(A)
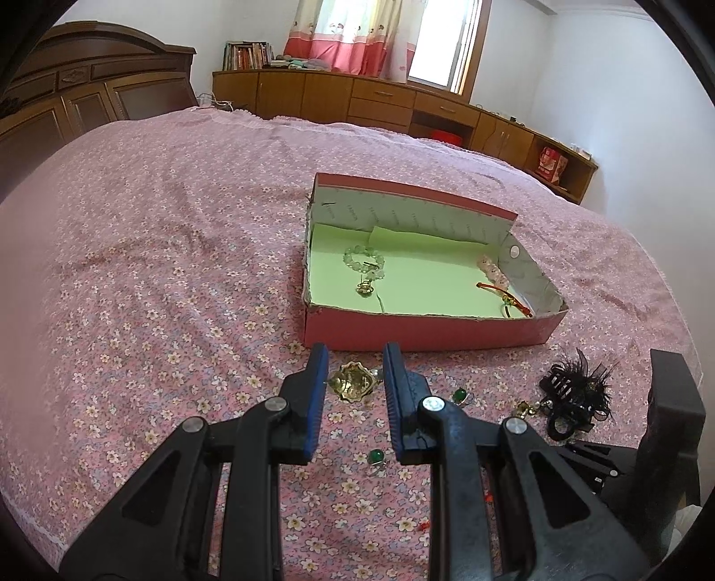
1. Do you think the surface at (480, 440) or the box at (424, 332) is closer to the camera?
The surface at (480, 440)
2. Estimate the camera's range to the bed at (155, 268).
Around 0.237 metres
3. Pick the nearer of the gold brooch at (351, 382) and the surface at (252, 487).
The surface at (252, 487)
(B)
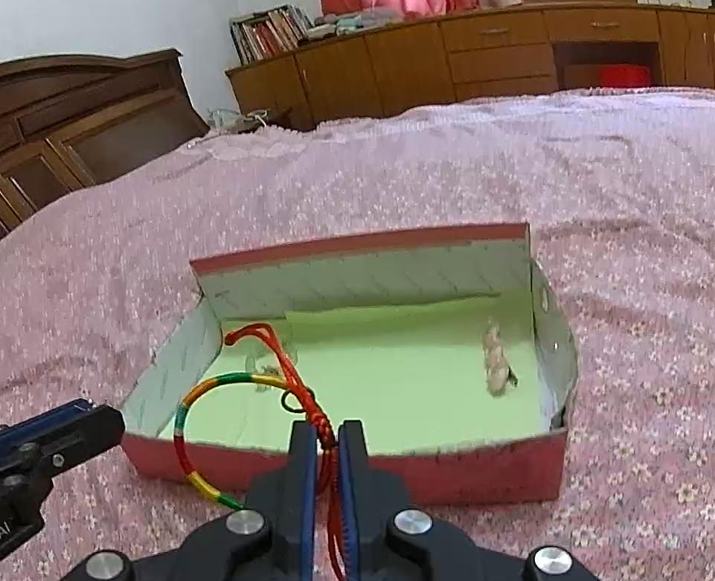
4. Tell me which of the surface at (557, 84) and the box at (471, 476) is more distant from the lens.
The surface at (557, 84)
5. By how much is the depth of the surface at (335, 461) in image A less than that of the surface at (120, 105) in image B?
1.240 metres
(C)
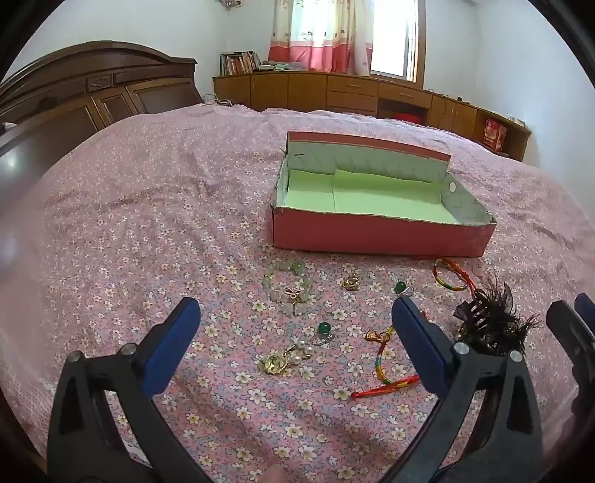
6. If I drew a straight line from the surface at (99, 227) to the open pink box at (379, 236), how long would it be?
Around 0.365 metres
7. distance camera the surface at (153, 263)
Around 0.210 metres
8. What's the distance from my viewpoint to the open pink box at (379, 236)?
Around 0.209 metres
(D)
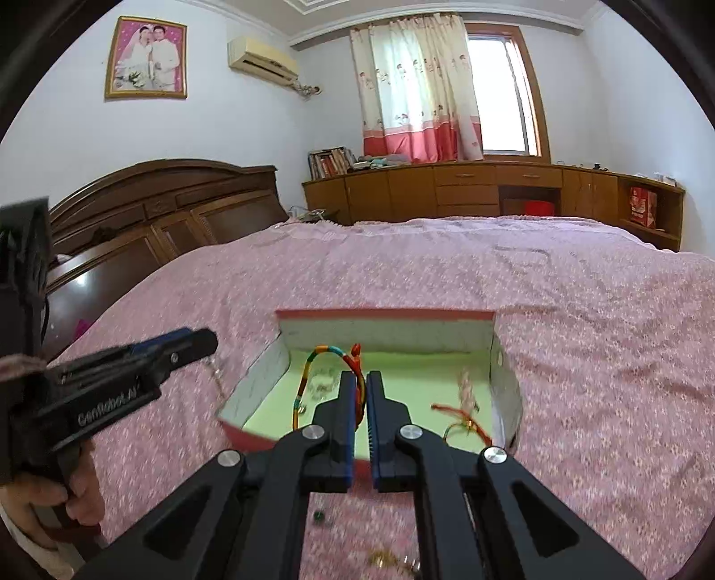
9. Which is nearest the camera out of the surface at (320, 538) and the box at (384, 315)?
The surface at (320, 538)
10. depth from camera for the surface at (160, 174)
Around 0.935 metres
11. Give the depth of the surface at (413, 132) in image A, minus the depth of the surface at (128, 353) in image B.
1.667 metres
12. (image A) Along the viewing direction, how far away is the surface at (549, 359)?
Around 0.234 metres
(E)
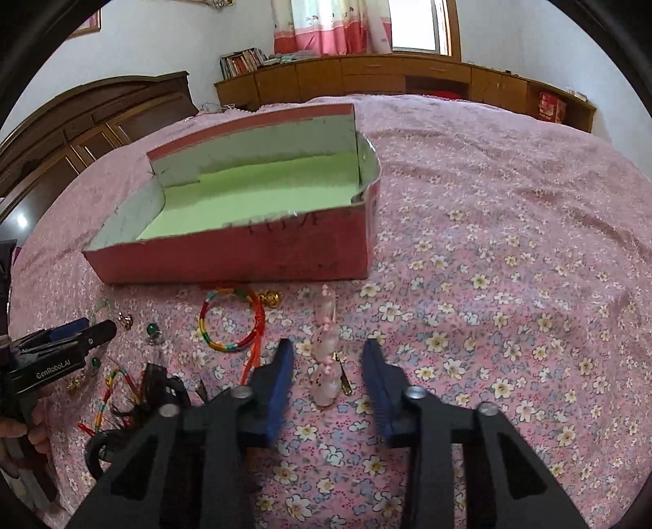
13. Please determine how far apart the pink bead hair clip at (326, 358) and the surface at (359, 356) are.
Around 0.016 metres
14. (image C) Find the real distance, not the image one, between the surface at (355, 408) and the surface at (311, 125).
Around 0.629 metres
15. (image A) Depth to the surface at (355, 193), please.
Around 0.291 metres
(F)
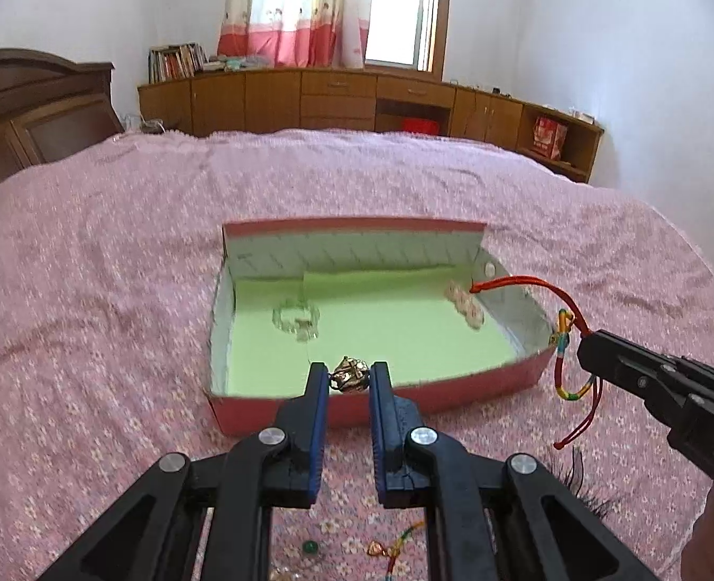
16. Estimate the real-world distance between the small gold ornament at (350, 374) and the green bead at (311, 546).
Around 0.123 metres
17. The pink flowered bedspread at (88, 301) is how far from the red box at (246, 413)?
Around 0.265 metres
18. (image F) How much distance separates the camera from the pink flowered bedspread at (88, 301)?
Around 0.278 metres
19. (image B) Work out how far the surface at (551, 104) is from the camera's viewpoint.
Around 1.001 metres
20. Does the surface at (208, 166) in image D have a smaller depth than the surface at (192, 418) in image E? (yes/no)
No
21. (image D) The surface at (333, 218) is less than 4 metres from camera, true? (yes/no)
Yes
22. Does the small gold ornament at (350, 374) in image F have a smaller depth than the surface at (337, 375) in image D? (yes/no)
Yes
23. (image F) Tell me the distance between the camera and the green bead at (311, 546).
Around 0.148 metres
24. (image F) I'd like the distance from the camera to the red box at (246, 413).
Around 0.181 metres
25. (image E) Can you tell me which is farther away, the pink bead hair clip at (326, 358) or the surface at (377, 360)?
The pink bead hair clip at (326, 358)
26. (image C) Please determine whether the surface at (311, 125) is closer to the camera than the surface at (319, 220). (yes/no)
No
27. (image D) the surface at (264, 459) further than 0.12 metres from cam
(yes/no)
No
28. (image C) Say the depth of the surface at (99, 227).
Around 0.243 metres
